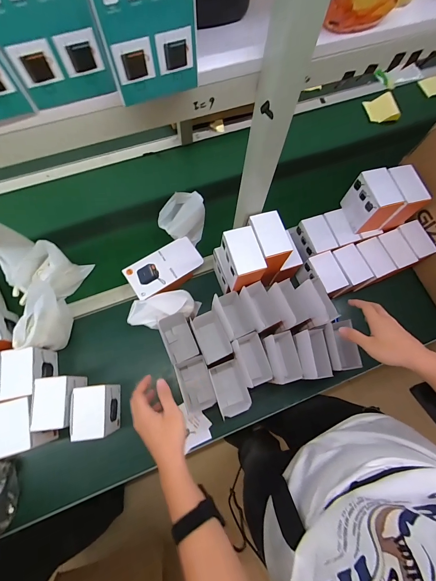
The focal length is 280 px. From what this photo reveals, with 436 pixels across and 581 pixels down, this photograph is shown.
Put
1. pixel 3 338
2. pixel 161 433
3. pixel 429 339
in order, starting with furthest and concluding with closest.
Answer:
pixel 429 339, pixel 3 338, pixel 161 433

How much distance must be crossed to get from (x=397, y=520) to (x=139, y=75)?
47.9 cm

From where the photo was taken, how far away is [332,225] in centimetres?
70.7

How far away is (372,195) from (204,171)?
0.619 metres

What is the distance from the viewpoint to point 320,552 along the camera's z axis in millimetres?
315

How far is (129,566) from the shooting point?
101.8 centimetres

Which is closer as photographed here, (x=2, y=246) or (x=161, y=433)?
(x=161, y=433)

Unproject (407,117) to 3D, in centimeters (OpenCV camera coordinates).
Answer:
(68.0, -62.2, 100.8)

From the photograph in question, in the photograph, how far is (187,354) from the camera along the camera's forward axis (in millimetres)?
707

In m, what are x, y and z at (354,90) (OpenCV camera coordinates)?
(0.478, -0.700, 0.983)

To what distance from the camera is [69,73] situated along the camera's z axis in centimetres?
27.5

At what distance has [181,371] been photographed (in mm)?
685

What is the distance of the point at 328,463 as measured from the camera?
0.461 m

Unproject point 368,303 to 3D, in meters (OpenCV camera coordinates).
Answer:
(0.283, 0.025, 0.530)

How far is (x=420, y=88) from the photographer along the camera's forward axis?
3.343 feet

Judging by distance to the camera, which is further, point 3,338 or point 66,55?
point 3,338

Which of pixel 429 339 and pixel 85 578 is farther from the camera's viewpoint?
pixel 85 578

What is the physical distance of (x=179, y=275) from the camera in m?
0.707

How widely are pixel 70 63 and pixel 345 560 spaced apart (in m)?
0.558

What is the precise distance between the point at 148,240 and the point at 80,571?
1138 millimetres

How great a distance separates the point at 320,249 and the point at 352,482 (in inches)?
19.16

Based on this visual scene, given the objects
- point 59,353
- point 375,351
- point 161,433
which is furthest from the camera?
point 59,353

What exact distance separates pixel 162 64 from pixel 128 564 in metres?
1.451
